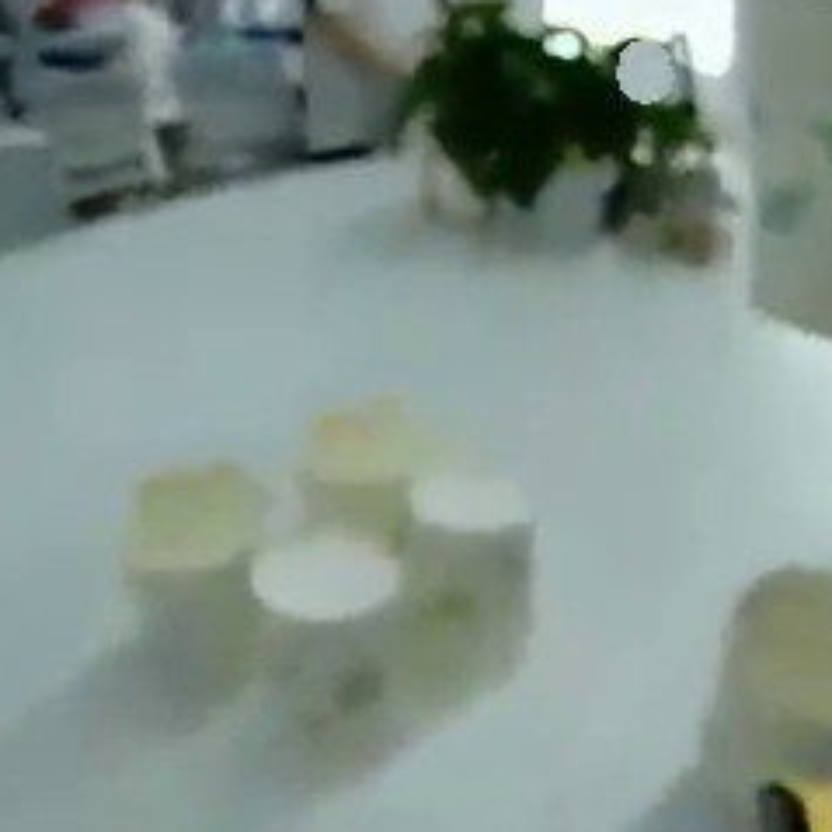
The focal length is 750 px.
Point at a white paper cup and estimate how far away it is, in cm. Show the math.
Pixel: (325, 586)
Edges: (325, 534), (325, 725)
Apparent span = 725 - 534 = 191 px
Real span ≈ 7.1 cm
Depth = focal length × real span / apparent span = 750 × 7.1 / 191 = 27.9 cm
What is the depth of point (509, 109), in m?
0.733
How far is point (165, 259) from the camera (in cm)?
88.8
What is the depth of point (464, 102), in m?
0.774
